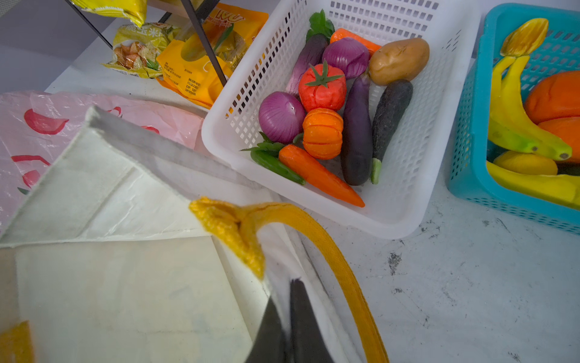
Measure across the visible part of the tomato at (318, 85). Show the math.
Real span ≈ 6.9 cm
Edges: (298, 86), (345, 85)
Span in the image = √((345 - 298)² + (86 - 85)²) = 47 px
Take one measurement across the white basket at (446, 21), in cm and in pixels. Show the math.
Real span ≈ 26.3 cm
Edges: (243, 58), (451, 126)
Span in the image = √((451 - 243)² + (126 - 58)²) = 219 px
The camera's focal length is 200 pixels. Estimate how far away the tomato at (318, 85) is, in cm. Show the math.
Depth = focal length × real span / span in the image = 200 × 6.9 / 47 = 29.4 cm
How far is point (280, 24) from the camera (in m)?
0.297
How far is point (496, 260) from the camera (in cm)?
27.1
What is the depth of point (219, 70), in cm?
27.8
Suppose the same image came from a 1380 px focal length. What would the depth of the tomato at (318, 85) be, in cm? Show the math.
Depth = focal length × real span / span in the image = 1380 × 6.9 / 47 = 202.6 cm
